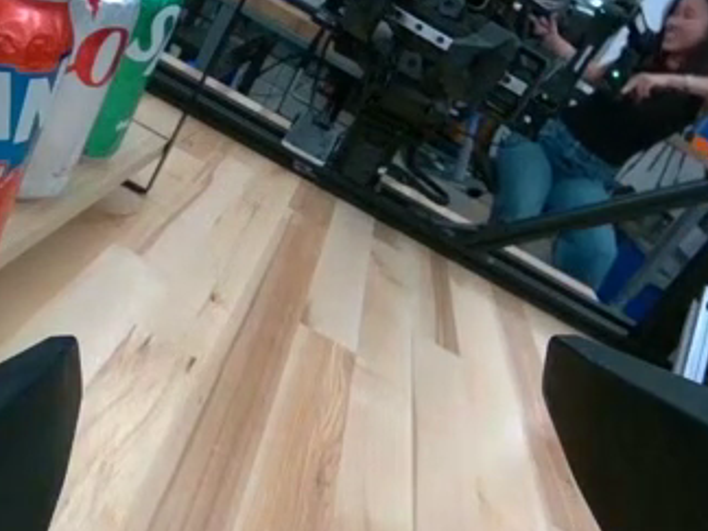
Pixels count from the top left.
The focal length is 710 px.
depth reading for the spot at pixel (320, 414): 436 millimetres
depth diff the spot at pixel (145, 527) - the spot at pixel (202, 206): -299 millimetres
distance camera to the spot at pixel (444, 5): 636 millimetres
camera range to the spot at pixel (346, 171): 778 millimetres
